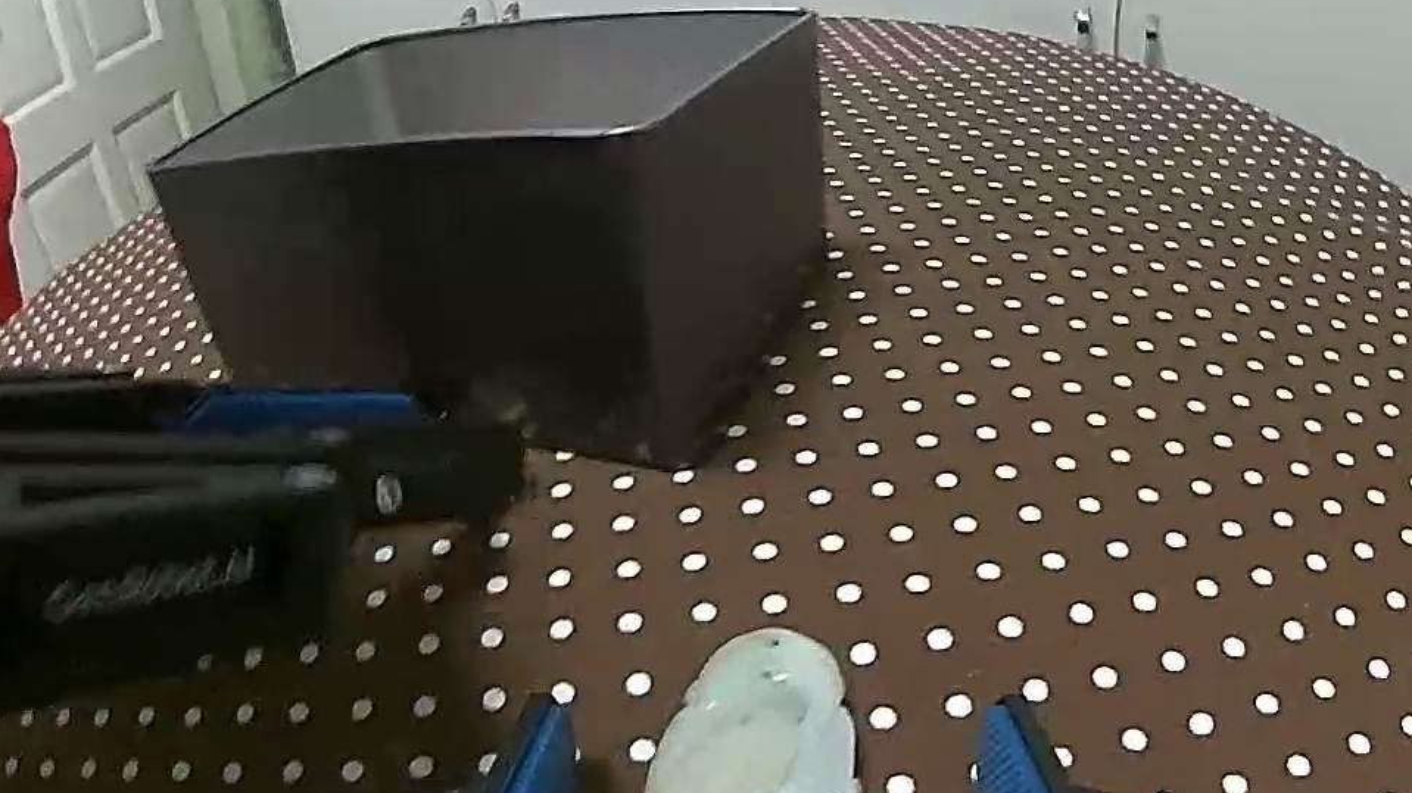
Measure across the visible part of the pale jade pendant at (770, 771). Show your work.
Physical size ≈ 2.9 cm
Edges: (646, 785), (858, 762)
Size in pixels = √((858 - 646)² + (785 - 762)²) = 213 px
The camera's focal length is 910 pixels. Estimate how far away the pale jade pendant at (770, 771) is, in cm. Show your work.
Distance from the camera = focal length · physical size / size in pixels = 910 · 2.9 / 213 = 12.4 cm
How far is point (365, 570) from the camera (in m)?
0.160
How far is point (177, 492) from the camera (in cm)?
8.4
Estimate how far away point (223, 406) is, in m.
0.148
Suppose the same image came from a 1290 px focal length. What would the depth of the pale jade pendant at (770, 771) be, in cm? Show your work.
Distance from the camera = focal length · physical size / size in pixels = 1290 · 2.9 / 213 = 17.6 cm
